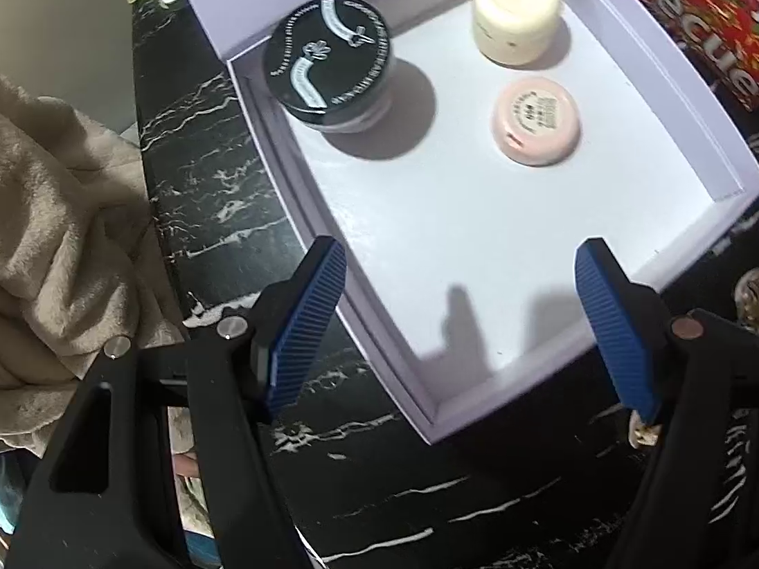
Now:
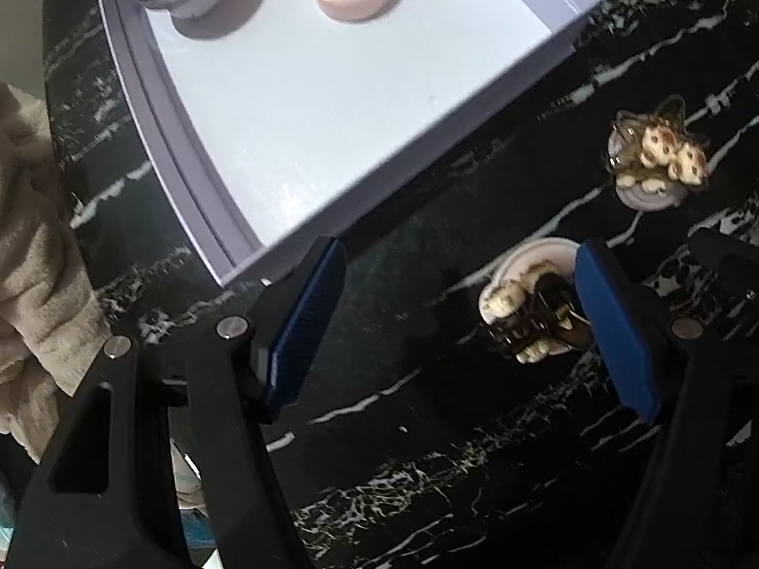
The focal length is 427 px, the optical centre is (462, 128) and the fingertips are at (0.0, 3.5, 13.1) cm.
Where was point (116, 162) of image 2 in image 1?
[248, 270]
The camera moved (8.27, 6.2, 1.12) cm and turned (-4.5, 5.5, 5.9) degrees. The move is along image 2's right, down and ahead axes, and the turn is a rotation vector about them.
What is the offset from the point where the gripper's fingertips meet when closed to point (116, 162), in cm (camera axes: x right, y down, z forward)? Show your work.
Same point in image 1: (248, 270)
Lens distortion: too large to triangulate
Depth ≈ 20.9 cm
Right of the camera ≈ -22.4 cm
Down from the camera ≈ 2.2 cm
From the fingertips = (right, down, depth) − fingertips = (-22.4, 2.2, 20.9) − (0.0, 3.5, 13.1) = (-22.4, -1.3, 7.8) cm
Between the fingers? no
